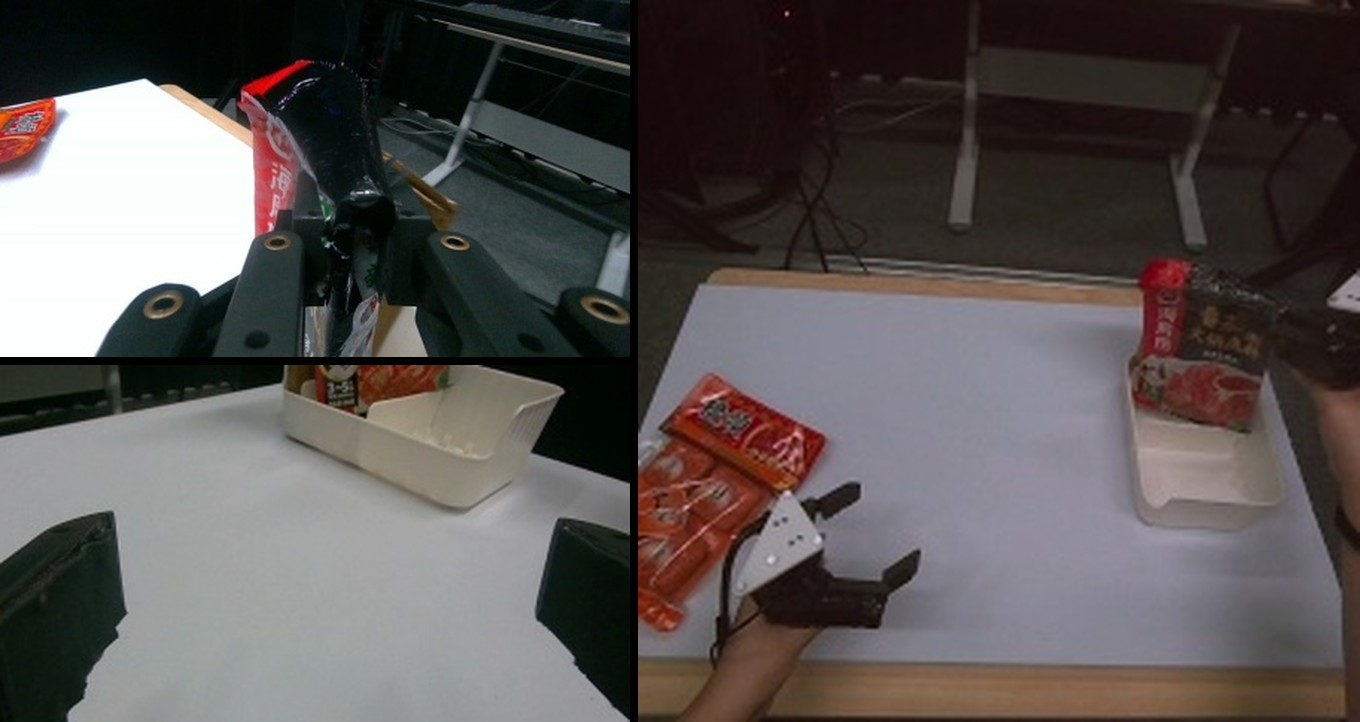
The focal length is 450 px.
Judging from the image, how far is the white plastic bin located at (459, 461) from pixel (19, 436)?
391 mm
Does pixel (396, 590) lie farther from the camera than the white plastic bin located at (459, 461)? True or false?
false
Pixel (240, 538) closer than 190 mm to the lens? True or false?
false
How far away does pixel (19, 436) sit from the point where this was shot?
398 mm
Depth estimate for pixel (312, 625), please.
251 mm
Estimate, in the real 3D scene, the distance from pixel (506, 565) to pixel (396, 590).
93 mm
